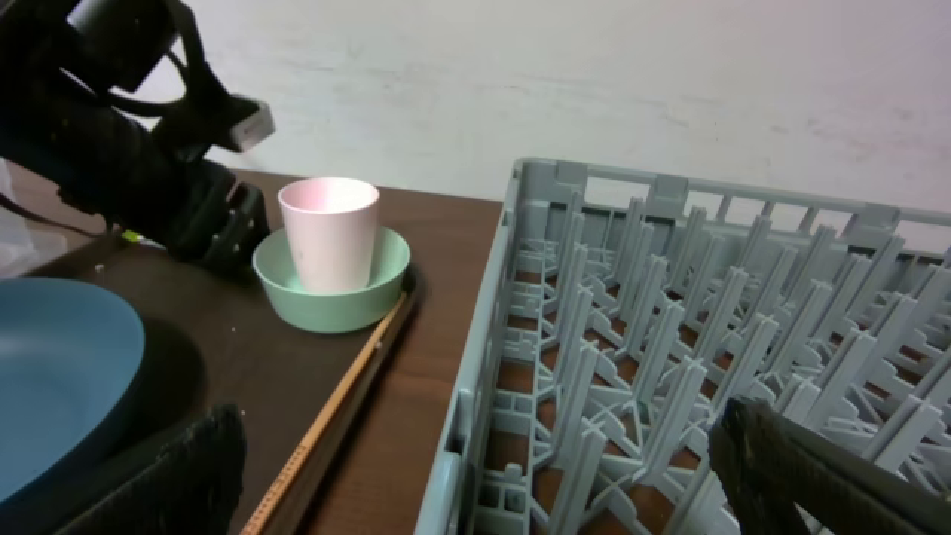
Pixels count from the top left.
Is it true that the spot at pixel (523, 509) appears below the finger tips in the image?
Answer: yes
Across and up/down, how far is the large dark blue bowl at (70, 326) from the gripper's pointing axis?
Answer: left: 0.266 m, down: 0.096 m
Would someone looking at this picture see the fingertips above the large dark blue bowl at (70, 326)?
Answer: no
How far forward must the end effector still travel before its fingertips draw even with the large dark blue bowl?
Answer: 0.196 m
